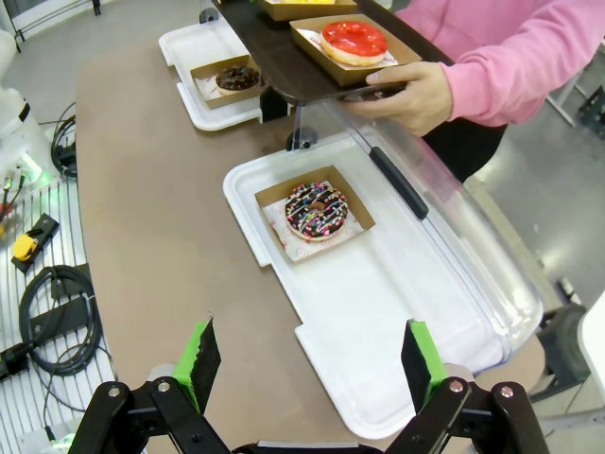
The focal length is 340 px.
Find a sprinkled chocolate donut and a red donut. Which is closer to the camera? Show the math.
Sprinkled chocolate donut: at (316, 207), depth ≈ 50.4 cm
Red donut: at (354, 43), depth ≈ 39.2 cm
Comparison: 39.2 < 50.4
Answer: red donut
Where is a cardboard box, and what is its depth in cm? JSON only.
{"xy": [350, 76], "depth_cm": 38.6}
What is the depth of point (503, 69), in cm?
37.1
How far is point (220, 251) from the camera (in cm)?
50.5
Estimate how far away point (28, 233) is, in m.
0.626
